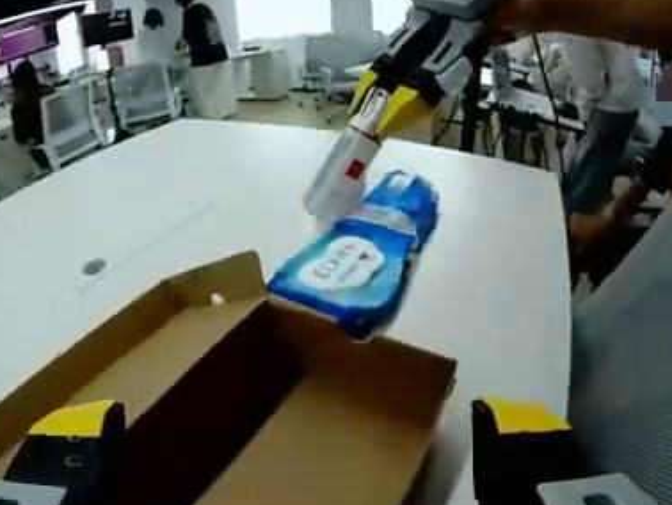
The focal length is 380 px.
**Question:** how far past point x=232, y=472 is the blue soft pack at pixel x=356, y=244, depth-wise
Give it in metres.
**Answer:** 0.204m

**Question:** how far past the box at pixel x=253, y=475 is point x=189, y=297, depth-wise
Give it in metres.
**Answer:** 0.116m

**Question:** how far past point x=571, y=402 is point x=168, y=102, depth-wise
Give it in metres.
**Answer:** 2.654m

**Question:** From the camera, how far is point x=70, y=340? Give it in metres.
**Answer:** 0.344m

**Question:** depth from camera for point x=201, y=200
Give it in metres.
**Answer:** 0.629m

